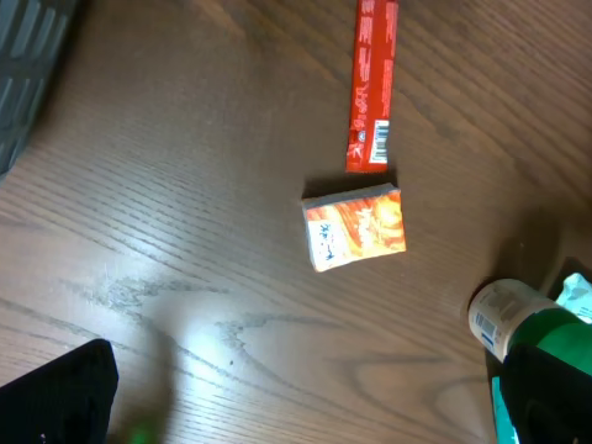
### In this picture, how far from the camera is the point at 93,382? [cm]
about 9.0 cm

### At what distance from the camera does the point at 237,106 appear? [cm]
about 29.0 cm

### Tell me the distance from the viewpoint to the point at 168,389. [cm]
about 34.5 cm

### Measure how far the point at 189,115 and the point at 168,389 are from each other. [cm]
about 23.0 cm

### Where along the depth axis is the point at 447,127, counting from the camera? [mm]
about 318 mm

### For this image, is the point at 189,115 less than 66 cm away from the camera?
yes

